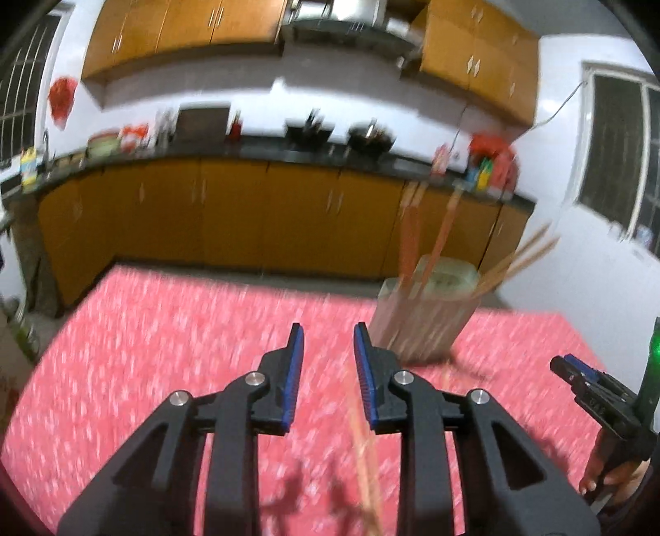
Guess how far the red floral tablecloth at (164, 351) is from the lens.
28.3 centimeters
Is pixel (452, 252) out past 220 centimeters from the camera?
nope
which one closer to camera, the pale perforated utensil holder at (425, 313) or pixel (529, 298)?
the pale perforated utensil holder at (425, 313)
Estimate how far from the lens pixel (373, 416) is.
6.7 centimeters
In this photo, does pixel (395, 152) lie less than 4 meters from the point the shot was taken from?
yep
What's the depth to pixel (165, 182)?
114.9 centimeters
